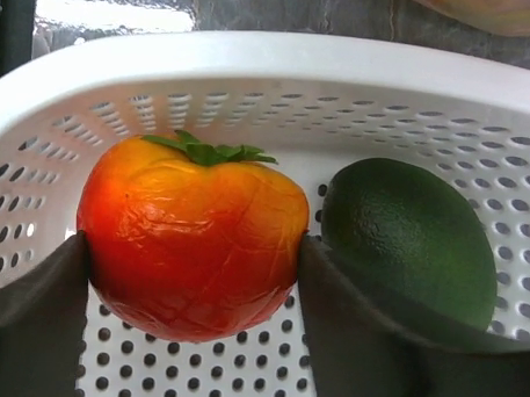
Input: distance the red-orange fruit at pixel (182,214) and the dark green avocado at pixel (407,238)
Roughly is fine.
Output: Around 9 centimeters, point to point.
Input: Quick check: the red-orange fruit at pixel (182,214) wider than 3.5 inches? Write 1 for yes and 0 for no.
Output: 0
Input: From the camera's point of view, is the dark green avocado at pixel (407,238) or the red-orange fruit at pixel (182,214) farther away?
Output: The dark green avocado is the farther one.
